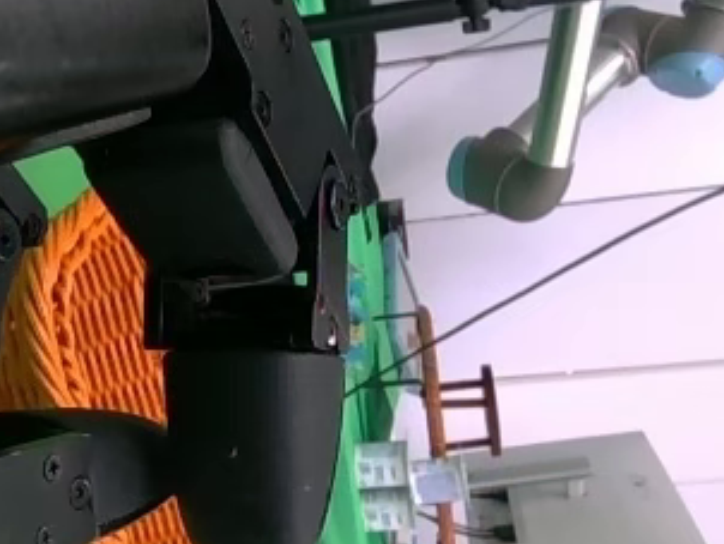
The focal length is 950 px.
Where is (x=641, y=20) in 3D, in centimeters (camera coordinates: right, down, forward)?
(45.9, -41.8, 165.4)

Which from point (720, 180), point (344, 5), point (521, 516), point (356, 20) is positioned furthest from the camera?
point (720, 180)

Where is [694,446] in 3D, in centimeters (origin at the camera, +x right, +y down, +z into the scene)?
(78.3, 42.1, 232.6)

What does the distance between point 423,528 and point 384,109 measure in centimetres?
91.7

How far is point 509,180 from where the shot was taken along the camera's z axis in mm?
1517

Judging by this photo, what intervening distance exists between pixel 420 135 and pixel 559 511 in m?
0.781

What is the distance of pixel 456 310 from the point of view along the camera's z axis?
2129 mm

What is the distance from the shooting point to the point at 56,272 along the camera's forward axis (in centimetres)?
31.0

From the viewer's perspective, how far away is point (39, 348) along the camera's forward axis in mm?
290

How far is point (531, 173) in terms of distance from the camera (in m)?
1.501

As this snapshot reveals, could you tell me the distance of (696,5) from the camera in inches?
63.17

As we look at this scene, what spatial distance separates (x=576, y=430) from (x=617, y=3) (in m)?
1.040

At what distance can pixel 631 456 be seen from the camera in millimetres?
1748

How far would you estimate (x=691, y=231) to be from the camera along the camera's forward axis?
6.667ft

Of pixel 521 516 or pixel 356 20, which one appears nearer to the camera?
pixel 356 20

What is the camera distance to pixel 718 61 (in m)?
1.598

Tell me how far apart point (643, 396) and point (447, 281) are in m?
0.558

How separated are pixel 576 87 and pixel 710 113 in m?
0.577

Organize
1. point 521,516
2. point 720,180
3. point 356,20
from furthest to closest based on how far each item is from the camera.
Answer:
point 720,180
point 521,516
point 356,20

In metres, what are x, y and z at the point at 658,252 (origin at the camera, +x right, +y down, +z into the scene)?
(0.611, -0.037, 2.058)

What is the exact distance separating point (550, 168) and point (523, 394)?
878mm

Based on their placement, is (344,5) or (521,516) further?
(521,516)
